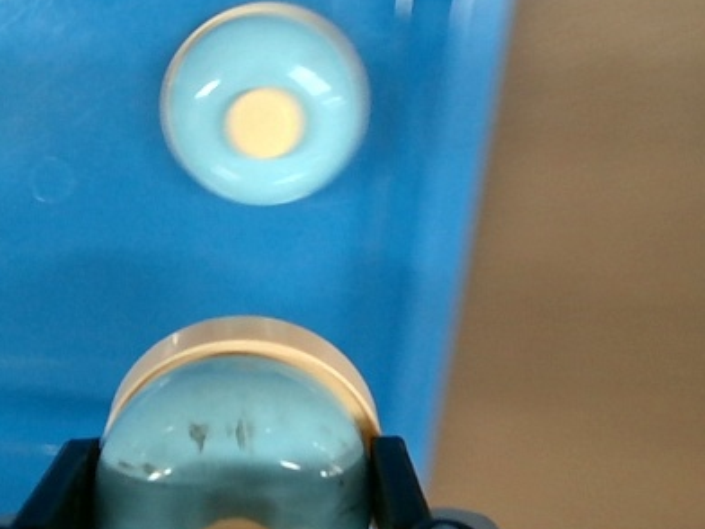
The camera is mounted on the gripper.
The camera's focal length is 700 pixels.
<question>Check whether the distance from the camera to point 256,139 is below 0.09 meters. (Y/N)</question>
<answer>N.</answer>
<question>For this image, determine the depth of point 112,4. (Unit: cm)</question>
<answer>21.1 centimeters.</answer>
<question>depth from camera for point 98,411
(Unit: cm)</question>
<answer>26.1 centimeters.</answer>
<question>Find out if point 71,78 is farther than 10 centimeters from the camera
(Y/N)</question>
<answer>Y.</answer>
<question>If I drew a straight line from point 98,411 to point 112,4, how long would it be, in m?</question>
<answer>0.149 meters.</answer>
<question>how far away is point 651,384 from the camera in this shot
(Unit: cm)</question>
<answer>28.5 centimeters.</answer>
